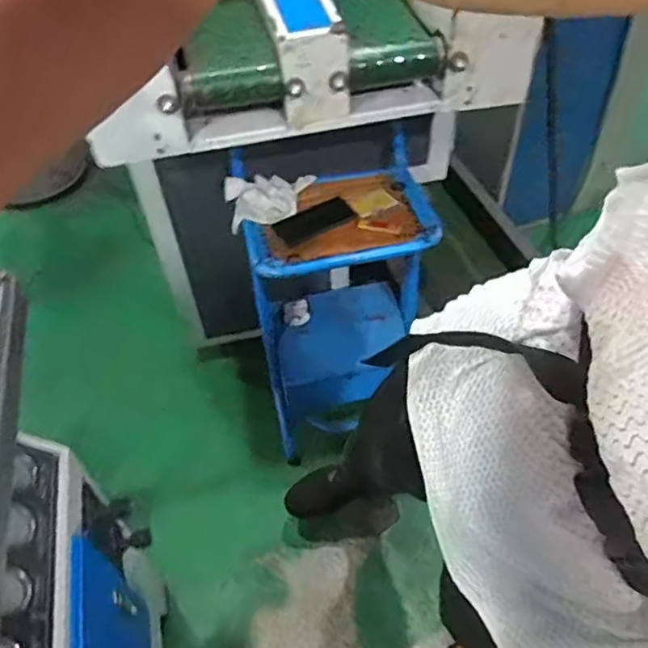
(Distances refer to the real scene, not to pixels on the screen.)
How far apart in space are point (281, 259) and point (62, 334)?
0.927 meters

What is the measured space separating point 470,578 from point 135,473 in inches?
50.69

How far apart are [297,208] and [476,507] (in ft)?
2.759

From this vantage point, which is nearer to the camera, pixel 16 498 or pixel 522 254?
pixel 16 498

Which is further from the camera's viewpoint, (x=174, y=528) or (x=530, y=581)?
(x=174, y=528)

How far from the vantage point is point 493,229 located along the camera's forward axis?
1887mm

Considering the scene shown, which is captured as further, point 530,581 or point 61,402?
point 61,402

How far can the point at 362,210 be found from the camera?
3.946ft

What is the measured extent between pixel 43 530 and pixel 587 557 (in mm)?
679

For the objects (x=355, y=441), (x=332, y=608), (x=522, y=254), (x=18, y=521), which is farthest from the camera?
(x=522, y=254)

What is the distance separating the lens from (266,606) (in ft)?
4.187

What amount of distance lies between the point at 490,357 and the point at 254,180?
928 mm

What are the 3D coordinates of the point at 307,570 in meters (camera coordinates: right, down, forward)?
(-0.037, 0.553, 1.328)

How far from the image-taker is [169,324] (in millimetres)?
1907

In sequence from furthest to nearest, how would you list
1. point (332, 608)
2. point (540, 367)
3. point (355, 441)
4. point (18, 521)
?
point (355, 441), point (332, 608), point (18, 521), point (540, 367)

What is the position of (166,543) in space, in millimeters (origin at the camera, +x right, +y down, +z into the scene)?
(-410, 569, 1533)

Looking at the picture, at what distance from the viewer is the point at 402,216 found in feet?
3.905

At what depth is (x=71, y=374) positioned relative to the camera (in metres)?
1.684

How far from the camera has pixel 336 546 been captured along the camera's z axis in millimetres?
1356

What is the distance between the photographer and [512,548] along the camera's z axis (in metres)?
0.431

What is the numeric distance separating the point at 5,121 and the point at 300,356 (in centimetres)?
133.1

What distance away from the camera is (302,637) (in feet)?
4.081

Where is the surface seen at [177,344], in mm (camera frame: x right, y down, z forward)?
(-467, 66, 1884)
